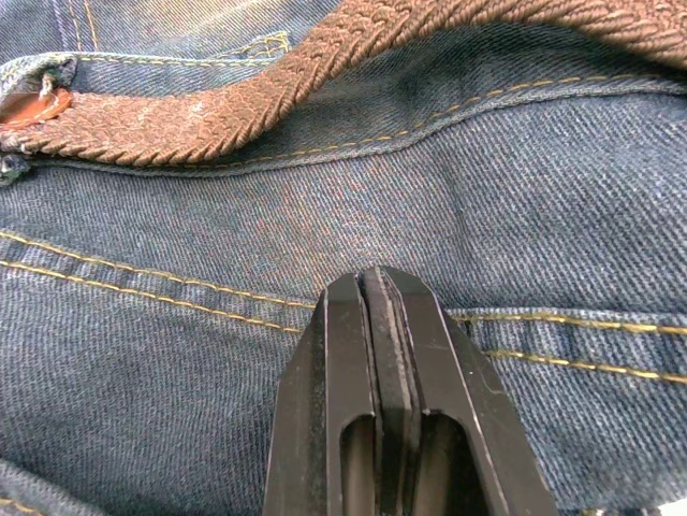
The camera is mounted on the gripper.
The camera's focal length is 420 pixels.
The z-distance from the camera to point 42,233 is 109 millimetres.
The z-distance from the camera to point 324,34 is 90 millimetres.
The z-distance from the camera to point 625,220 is 76 millimetres.
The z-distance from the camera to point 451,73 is 93 millimetres.
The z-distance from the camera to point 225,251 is 107 millimetres.
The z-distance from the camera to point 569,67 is 84 millimetres.
